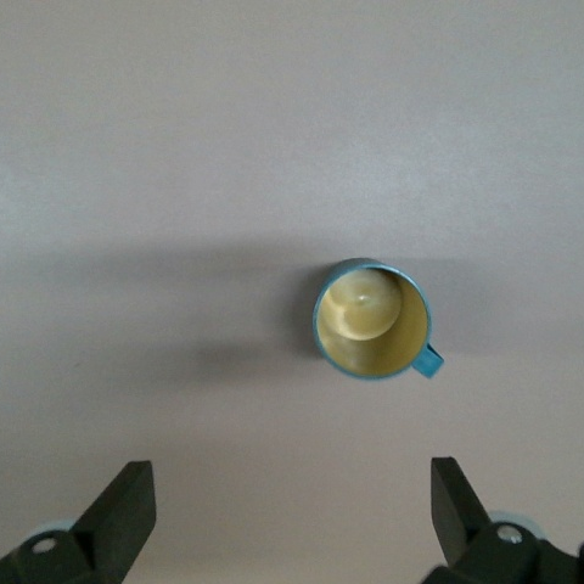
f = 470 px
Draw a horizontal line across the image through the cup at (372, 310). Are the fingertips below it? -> Yes.
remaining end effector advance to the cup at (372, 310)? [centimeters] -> It's 25.8cm.
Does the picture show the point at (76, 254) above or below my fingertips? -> In the picture, the point at (76, 254) is above the fingertips.
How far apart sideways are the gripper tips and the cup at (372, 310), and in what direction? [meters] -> From here, 0.055m right.
